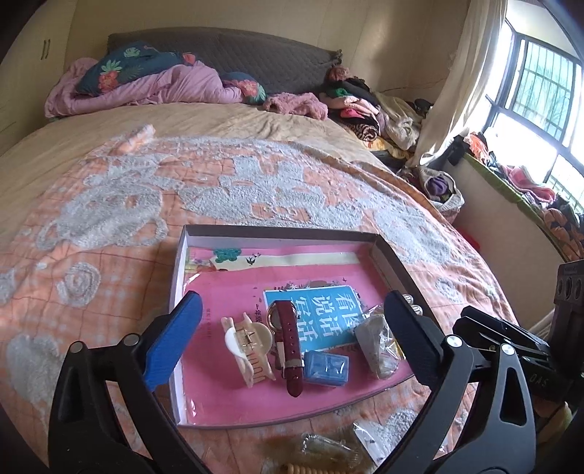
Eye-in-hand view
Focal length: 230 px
Work out how far the surface at 168,317 is from the camera's viewpoint. Give it in mm.
Answer: ~81 millimeters.
Checking: how far is the shallow box seen at 277,236 from my camera right now? Give it in mm.
Answer: ~310 millimeters.
Tell me which of the surface at 268,243 and the surface at 230,93 is more distant from the lens.
Answer: The surface at 230,93.
Give a pixel on a small blue case, and its distance along the optical axis in mm.
Answer: 326,368, 179 millimeters
